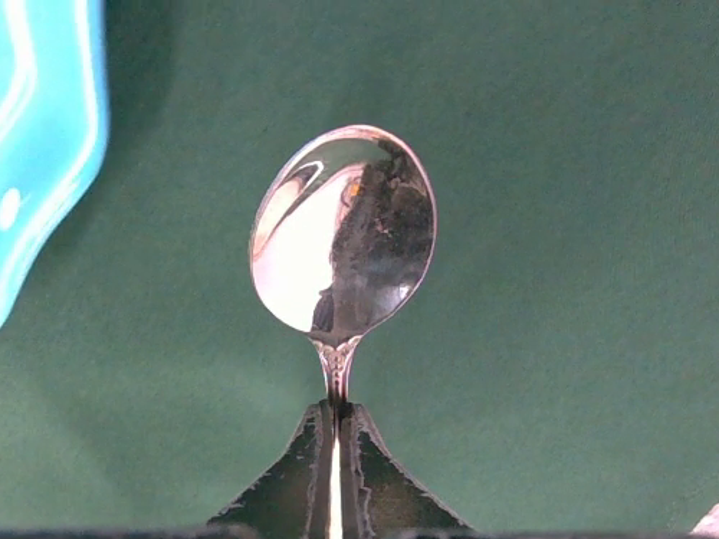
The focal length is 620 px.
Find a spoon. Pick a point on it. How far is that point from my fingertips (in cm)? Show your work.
Where the fingertips would meet: at (338, 417), depth ≈ 15.0 cm
Spoon: at (345, 219), depth ≈ 11.3 cm
Forward = object depth − fingertip depth = 11.3 − 15.0 = -3.7 cm
Right of the fingertips ≈ 0.2 cm
Down from the fingertips ≈ -4.0 cm
Total distance = √(forward² + right² + down²) = √((-3.7)² + 0.2² + (-4.0)²) = 5.5 cm
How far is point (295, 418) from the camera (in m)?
0.193
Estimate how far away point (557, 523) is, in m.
0.262
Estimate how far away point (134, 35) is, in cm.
12.1
